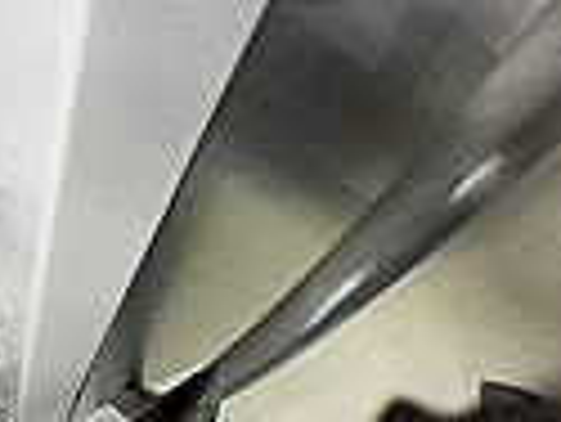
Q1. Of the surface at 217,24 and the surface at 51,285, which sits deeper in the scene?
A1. the surface at 51,285

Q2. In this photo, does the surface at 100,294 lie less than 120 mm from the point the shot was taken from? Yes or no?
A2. no

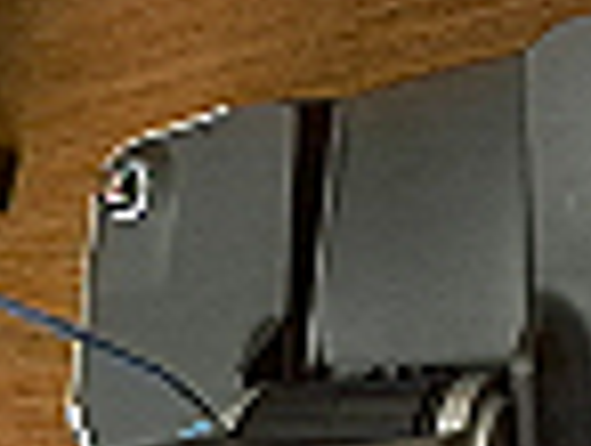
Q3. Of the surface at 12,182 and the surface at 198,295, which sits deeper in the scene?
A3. the surface at 12,182

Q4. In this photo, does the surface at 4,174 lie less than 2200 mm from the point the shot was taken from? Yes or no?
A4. yes

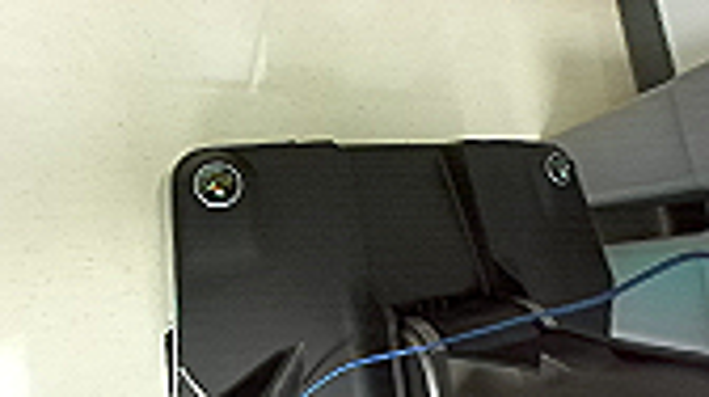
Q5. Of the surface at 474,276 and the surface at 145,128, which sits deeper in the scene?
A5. the surface at 145,128

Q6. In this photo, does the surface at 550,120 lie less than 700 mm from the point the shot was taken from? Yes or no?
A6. no

